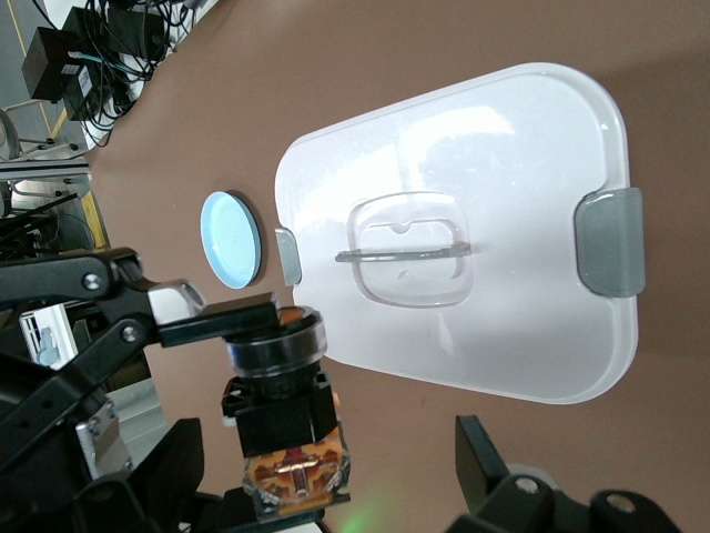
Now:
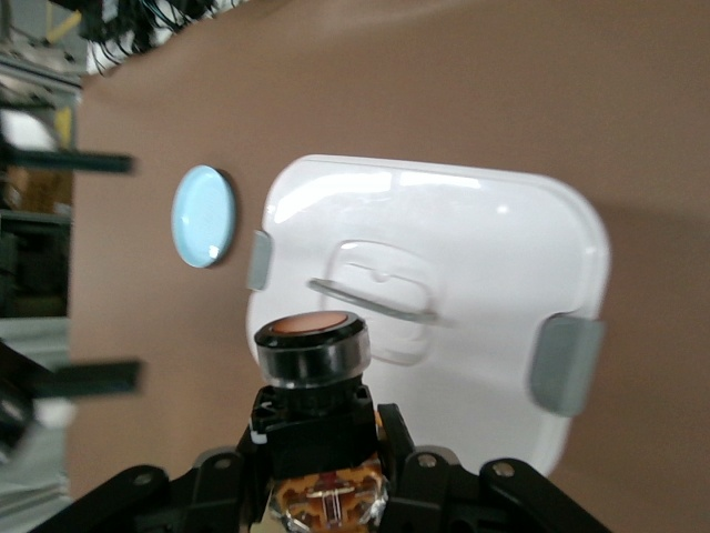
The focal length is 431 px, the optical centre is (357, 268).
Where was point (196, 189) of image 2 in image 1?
[216, 216]
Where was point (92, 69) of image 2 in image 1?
[91, 145]
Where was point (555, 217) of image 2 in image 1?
[551, 98]
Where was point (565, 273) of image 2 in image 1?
[581, 151]
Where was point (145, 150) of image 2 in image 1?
[159, 199]
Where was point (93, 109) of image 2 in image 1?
[104, 180]
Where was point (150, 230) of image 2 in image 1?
[189, 270]
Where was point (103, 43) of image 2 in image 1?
[93, 118]
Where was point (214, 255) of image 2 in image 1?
[252, 271]
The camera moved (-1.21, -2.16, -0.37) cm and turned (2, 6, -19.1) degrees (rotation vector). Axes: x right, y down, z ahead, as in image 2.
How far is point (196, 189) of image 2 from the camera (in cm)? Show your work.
In image 1: (216, 216)
Lens distortion: small
Corrected for the turn = (216, 216) rotated by (-2, -6, 19.1) degrees = (189, 177)
Parallax in y = 177 - 189 = -12 px
Pixels from centre = 177 - 268 = -91 px
Depth = (focal length * move down - pixels from centre * move ahead) / parallax = (431 * (-2.16) - (-91) * (-0.37)) / (-12) = (-930.96 - 33.67) / (-12) = -964.63 / (-12) = 80.4 cm
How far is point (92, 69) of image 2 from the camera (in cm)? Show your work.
In image 1: (91, 145)
Lens distortion: small
Corrected for the turn = (91, 145) rotated by (-2, -6, 19.1) degrees = (86, 61)
Parallax in y = 61 - 69 = -8 px, too small to triangulate
Estimated depth ~ 114.2 cm
